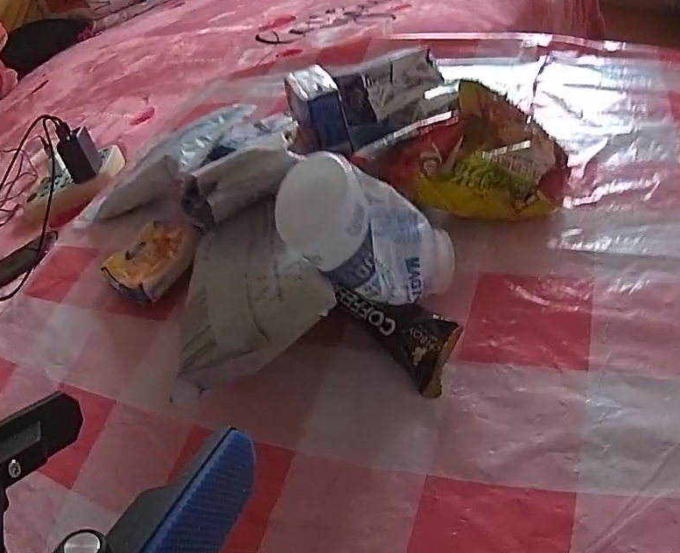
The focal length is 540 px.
At what distance from the camera does the point at (289, 169) appear?
0.234 meters

distance from camera to the point at (380, 60)?
0.316 meters

In this picture, how far from the camera is the point at (309, 319)?
0.203 meters

Can you tell if the point at (153, 75) is more than 0.6 meters away from the camera?
yes

